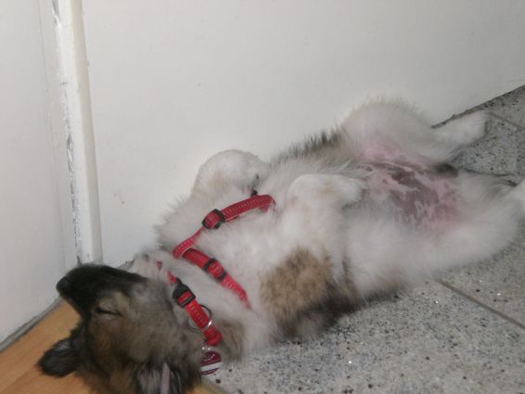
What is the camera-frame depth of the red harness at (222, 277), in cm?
166.2
